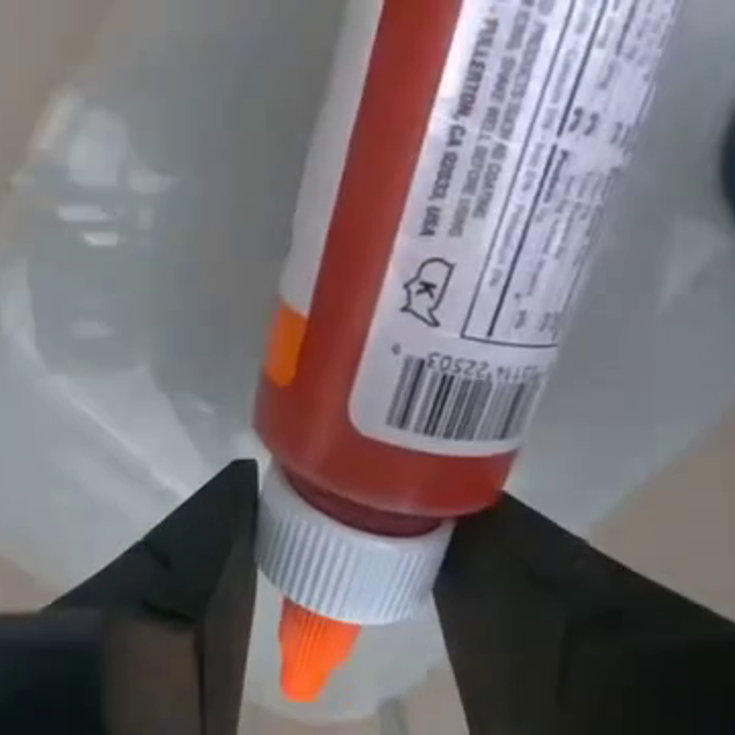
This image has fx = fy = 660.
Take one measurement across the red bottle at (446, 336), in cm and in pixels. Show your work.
True span ≈ 3.3 cm
Edge pixels: (282, 286), (547, 368)
Span in the image = sqrt((547 - 282)^2 + (368 - 286)^2) = 277 px
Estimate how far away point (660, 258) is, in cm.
11.0
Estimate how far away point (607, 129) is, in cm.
6.8
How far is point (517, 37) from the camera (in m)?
0.06
